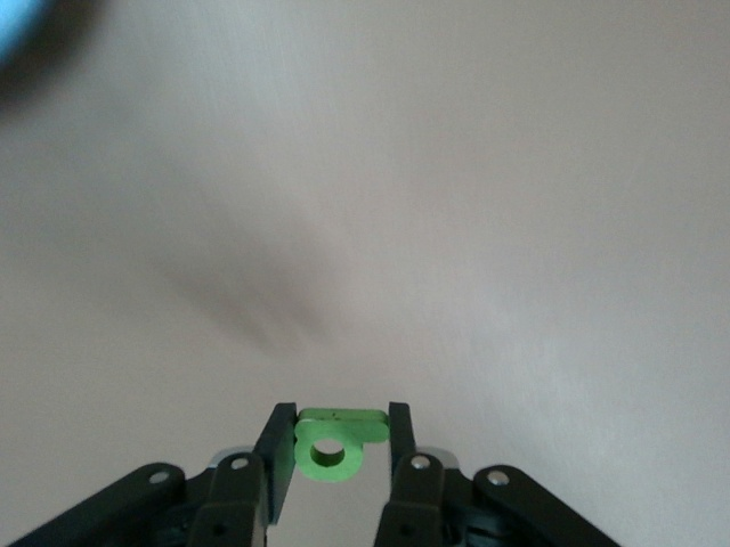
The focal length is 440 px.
The camera sees point 435,261 at a depth of 22.9cm.
The depth at point 603,117 is 22.4cm.
The depth gap between point 176,471 and the farther point 299,135 is 10.3cm.
By my estimate, point 310,89 is 21.3cm from the camera.
From the lens, point 667,148 is about 22.8cm away.
The distance of point 599,111 from point 299,135 is about 15.2cm.
The image puts point 599,111 at a depth of 22.3cm.
